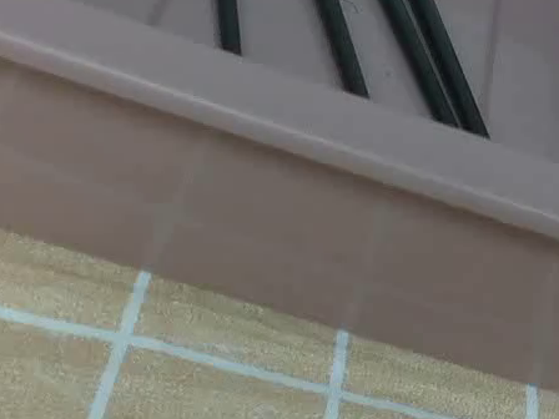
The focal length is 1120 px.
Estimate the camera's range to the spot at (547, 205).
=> 18.5 cm or so.
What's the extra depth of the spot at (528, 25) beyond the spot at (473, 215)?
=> Just about 17.0 cm.
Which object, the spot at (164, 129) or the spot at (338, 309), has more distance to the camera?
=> The spot at (338, 309) is the more distant one.
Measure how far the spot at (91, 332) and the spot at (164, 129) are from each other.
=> That's roughly 6.4 cm.
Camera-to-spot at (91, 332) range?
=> Somewhere near 25.1 cm.
